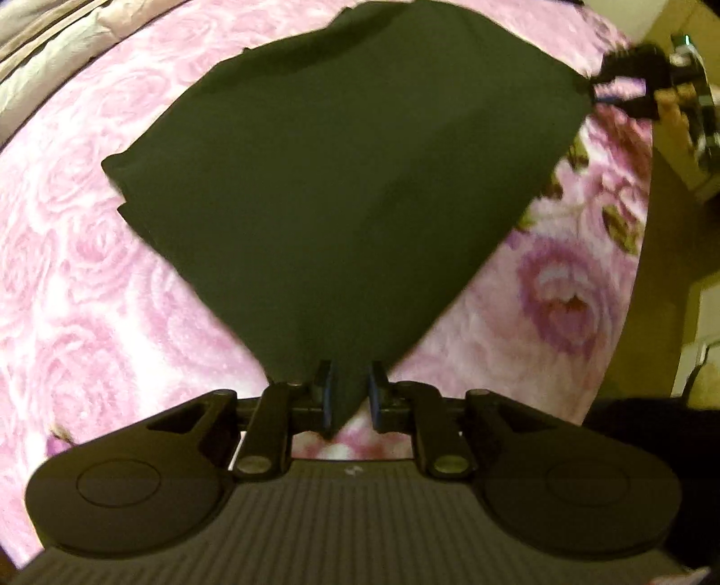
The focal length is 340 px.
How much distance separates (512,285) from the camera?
21.7 cm

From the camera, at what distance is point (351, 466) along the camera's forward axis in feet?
0.207

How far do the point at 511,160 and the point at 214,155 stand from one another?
9.32 inches

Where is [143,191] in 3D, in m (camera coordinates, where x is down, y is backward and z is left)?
(-0.077, -0.206, 0.159)

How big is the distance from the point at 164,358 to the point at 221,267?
0.232 ft

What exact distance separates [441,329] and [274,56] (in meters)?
0.278

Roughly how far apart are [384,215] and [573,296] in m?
0.159

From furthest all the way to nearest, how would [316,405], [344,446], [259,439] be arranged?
[344,446]
[316,405]
[259,439]

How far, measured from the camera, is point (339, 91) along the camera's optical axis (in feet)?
0.826

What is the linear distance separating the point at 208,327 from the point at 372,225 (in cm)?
12.3

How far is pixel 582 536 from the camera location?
3.4 centimetres

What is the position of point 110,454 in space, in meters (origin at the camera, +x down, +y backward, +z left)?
(0.035, -0.052, 0.054)

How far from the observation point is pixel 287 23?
30.4 centimetres

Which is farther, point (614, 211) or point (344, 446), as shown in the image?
point (614, 211)

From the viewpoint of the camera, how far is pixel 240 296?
19.7 cm

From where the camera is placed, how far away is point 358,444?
0.594 feet

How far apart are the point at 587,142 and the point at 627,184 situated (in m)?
0.066

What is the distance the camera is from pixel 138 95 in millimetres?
256

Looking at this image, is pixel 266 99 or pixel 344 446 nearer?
pixel 344 446

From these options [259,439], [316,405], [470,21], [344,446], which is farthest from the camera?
[470,21]

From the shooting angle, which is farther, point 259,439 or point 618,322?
point 618,322

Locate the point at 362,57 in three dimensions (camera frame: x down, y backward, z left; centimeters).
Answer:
(-23.1, -27.0, -0.6)

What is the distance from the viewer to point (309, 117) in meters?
0.238
